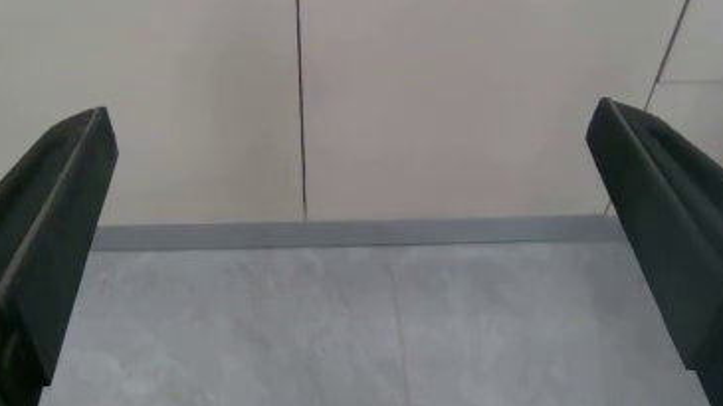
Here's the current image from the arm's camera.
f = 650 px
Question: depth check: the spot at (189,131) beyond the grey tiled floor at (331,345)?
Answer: no

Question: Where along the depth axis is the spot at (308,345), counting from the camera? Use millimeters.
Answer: about 904 millimeters

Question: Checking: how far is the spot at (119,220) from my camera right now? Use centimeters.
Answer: about 86.6 centimeters

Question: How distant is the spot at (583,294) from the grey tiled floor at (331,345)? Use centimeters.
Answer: about 37.4 centimeters

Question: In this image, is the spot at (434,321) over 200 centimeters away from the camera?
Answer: no

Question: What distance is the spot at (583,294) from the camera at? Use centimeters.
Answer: about 97.7 centimeters

